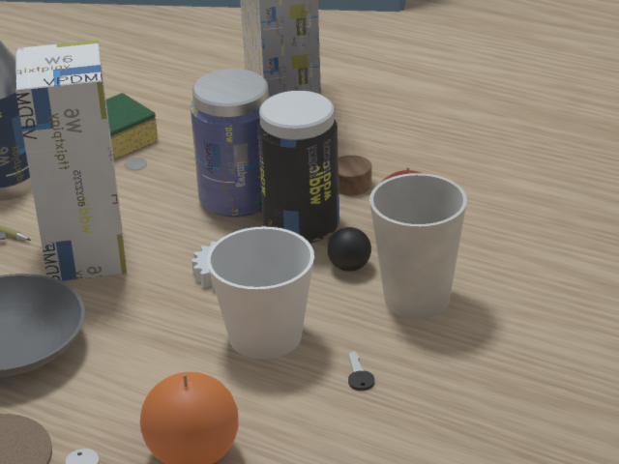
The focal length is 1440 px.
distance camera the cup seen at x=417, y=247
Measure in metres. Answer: 1.19 m or so.
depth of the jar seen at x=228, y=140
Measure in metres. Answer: Roughly 1.32 m.
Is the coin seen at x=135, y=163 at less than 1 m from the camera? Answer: no
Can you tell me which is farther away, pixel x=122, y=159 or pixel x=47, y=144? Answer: That's pixel x=122, y=159.
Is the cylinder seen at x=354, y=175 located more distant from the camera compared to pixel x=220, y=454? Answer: yes
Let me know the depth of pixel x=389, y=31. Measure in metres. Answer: 1.69 m.
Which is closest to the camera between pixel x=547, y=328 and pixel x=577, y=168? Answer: The nearer one is pixel x=547, y=328.
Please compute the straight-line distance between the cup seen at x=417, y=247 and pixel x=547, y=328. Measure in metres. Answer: Somewhere around 0.14 m.
